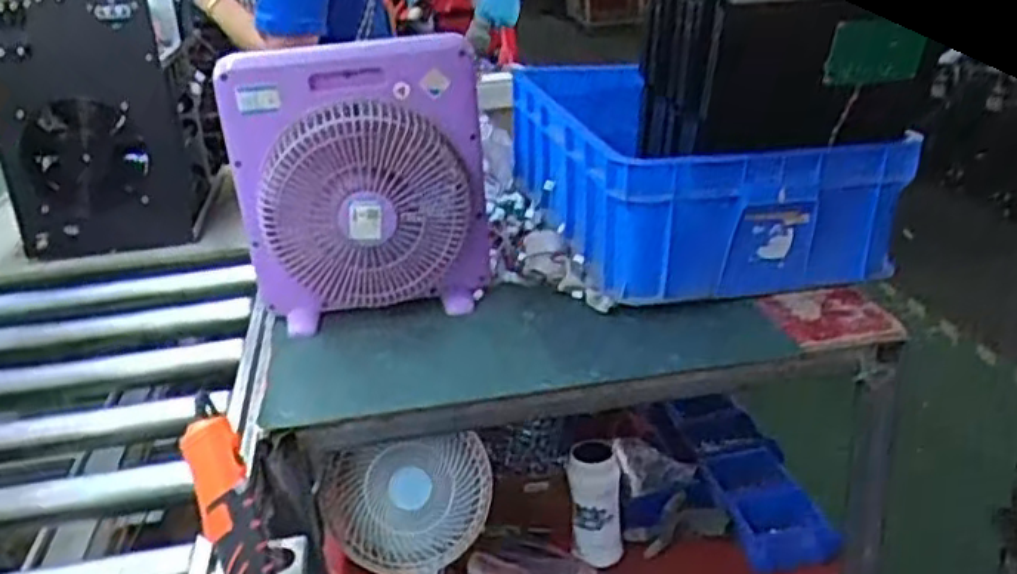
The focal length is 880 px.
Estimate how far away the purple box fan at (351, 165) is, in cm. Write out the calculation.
Endpoints: (314, 45), (314, 333)
Real size ≈ 36.6 cm
Size in pixels = 333 - 45 = 288 px
Distance = focal length * real size / size in pixels = 880 * 36.6 / 288 = 111.8 cm
